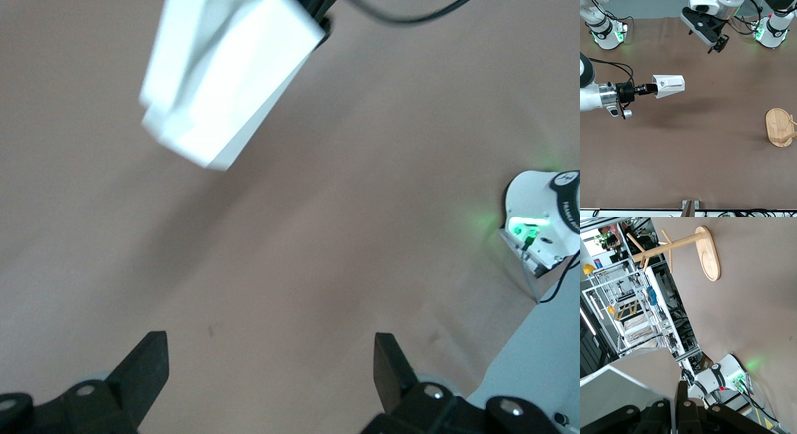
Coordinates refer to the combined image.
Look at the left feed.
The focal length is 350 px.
Input: Say whether the cup near <227, 81> is less than 0.09 m from the pincer tips. True or false?
Output: False.
